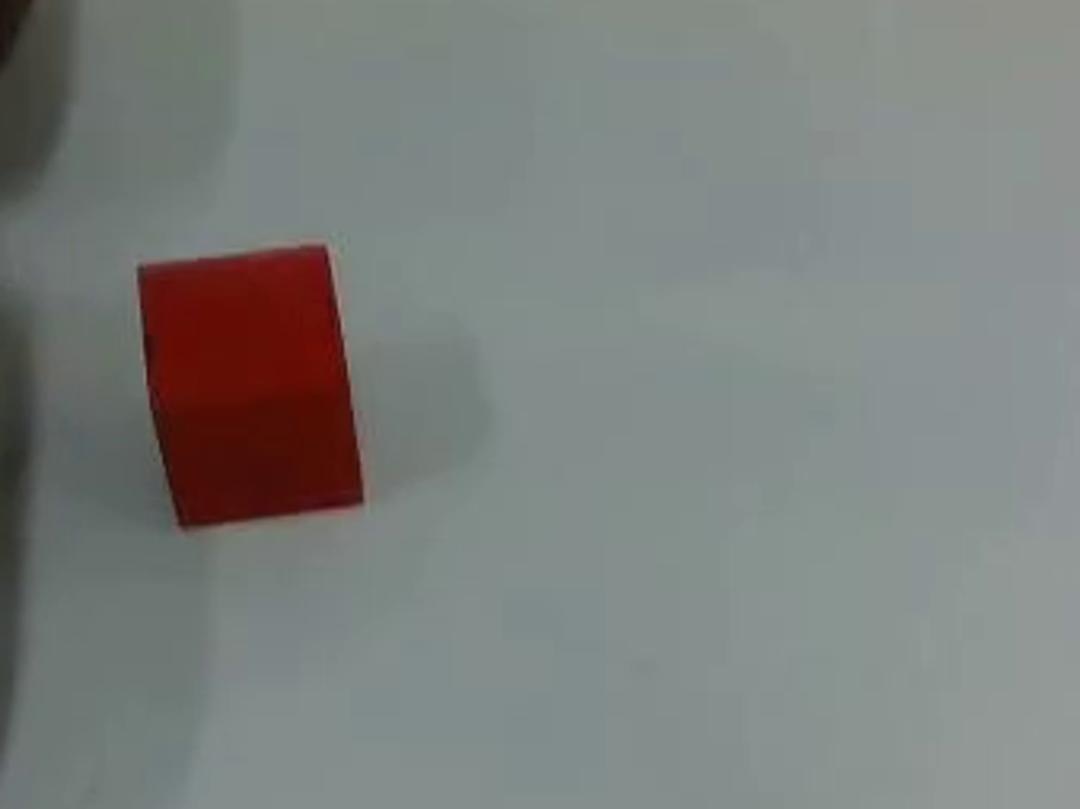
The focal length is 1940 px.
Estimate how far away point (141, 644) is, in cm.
48.8
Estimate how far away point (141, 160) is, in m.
0.59
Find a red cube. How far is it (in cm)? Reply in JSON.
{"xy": [253, 383], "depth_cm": 47.0}
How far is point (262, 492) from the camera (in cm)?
50.0
